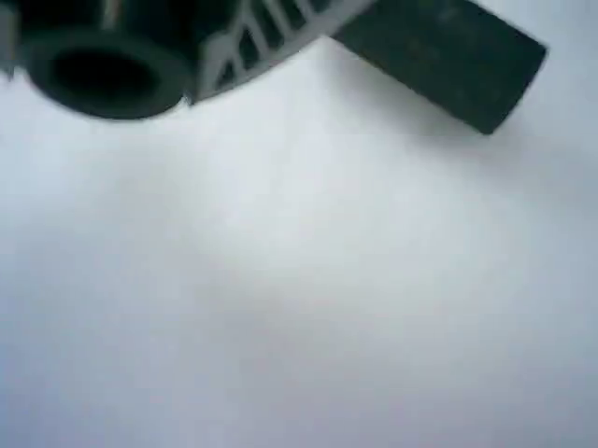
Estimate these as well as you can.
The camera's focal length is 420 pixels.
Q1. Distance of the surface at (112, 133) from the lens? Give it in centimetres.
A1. About 15.9 cm

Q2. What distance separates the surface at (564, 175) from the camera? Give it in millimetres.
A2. About 162 mm

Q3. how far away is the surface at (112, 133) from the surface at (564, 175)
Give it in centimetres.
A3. About 17.1 cm

